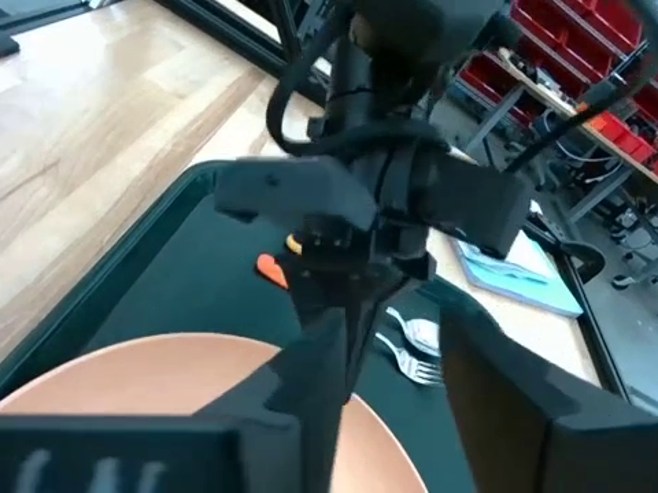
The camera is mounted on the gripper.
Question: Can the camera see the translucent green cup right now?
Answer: no

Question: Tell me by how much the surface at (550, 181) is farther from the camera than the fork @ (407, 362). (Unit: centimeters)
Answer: about 335.6 cm

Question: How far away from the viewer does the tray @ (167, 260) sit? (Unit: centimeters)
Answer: about 31.3 cm

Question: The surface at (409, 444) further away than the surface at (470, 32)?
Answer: yes

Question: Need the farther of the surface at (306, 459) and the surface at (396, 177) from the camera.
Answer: the surface at (396, 177)

